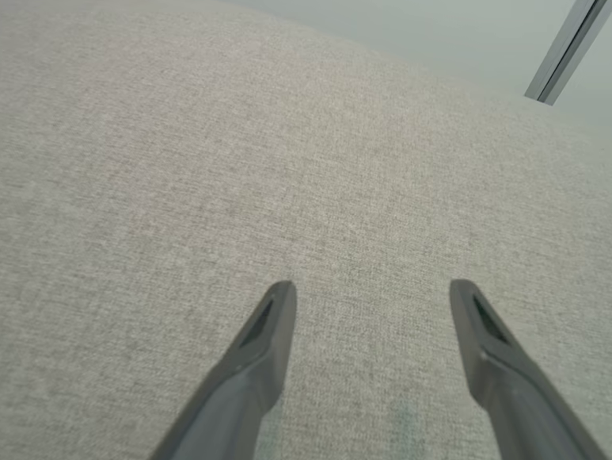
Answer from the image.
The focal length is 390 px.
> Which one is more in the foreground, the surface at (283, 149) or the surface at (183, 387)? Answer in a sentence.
Out of the surface at (283, 149) and the surface at (183, 387), closest to the camera is the surface at (183, 387).
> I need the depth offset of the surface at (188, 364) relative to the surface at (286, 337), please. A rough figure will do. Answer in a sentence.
Subtracting the depth of the surface at (286, 337) from that of the surface at (188, 364) gives 36 mm.
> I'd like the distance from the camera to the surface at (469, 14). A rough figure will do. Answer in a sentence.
From the viewpoint of this photo, the surface at (469, 14) is 528 mm away.
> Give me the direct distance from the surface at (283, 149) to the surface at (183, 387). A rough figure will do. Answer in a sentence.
distance from the surface at (283, 149) to the surface at (183, 387) is roughly 122 mm
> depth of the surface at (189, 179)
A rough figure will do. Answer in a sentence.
The image puts the surface at (189, 179) at a depth of 182 mm.
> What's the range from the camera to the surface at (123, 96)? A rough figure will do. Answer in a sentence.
The z-distance from the camera to the surface at (123, 96) is 219 mm.
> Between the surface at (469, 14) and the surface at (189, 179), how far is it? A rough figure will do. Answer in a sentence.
As the crow flies, the surface at (189, 179) to the surface at (469, 14) is 532 mm.
